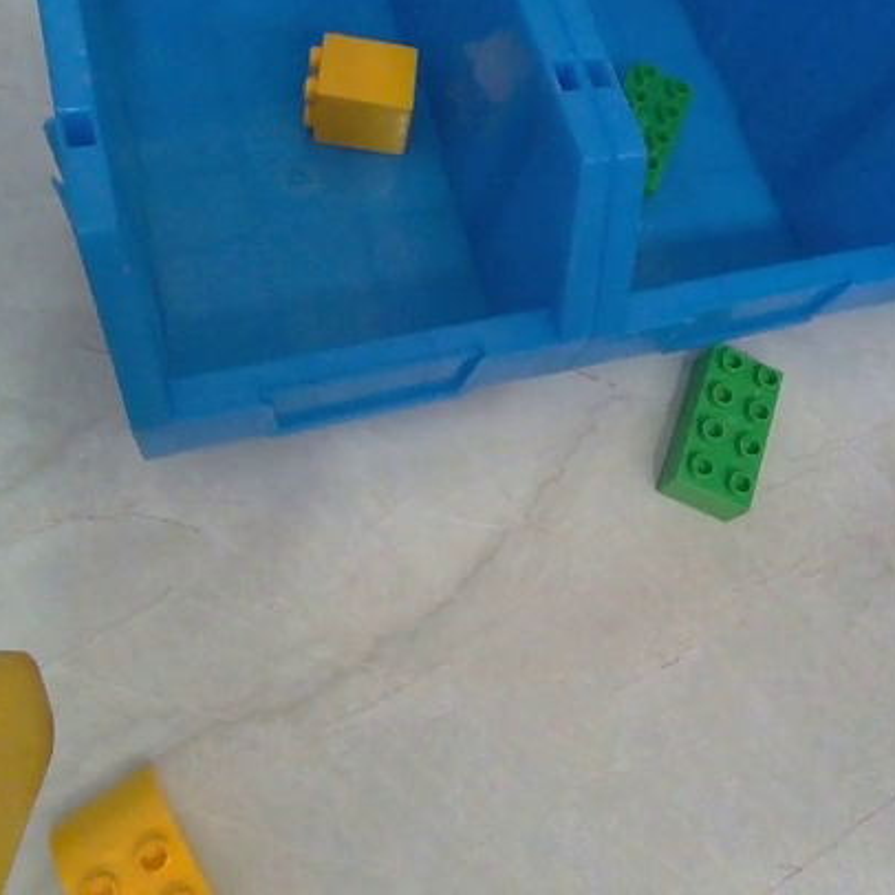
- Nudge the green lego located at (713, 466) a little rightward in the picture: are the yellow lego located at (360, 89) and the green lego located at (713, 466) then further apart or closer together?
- Further apart
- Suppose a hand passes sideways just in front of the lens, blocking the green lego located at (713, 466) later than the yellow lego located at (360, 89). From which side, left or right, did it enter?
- Left
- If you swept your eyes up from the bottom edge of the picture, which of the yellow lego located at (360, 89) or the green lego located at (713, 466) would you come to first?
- The green lego
